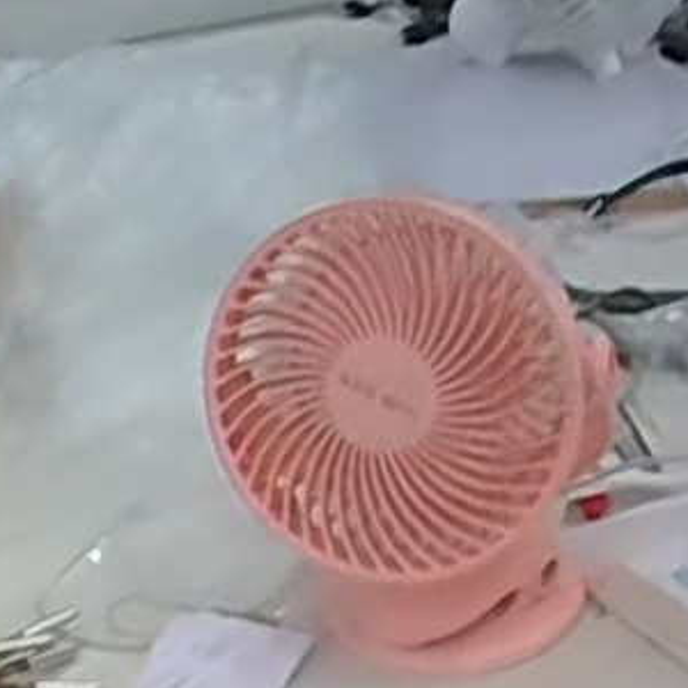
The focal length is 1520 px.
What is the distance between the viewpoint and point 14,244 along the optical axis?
0.777 meters

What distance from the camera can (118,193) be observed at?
0.812 metres

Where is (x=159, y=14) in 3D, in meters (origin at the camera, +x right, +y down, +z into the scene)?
(-0.213, -0.380, 1.758)

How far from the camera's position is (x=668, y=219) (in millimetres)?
1113

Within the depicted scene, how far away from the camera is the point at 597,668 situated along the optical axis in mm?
644

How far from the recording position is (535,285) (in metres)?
0.535

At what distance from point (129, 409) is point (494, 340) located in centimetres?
24.7

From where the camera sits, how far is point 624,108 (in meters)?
1.401

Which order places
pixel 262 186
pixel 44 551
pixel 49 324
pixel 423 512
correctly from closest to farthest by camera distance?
pixel 423 512, pixel 44 551, pixel 49 324, pixel 262 186

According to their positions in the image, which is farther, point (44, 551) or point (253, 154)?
point (253, 154)

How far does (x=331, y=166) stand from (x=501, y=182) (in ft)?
1.748

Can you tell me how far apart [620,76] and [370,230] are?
0.918 meters

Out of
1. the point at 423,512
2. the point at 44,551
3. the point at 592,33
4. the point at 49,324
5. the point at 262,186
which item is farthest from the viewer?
the point at 592,33

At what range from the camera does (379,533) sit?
1.866ft

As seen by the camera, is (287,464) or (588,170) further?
(588,170)

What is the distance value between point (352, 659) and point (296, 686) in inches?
1.12

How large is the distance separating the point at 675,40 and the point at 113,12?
64.5 cm

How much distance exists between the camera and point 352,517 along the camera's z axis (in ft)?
1.875

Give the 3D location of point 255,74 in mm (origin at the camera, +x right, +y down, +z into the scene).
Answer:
(-54, -164, 930)

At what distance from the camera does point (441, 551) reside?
0.563 meters

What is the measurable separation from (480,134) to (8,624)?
919 mm

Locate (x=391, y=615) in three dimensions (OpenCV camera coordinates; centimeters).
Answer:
(1.9, 11.0, 61.3)

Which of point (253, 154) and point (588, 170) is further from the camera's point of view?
point (588, 170)
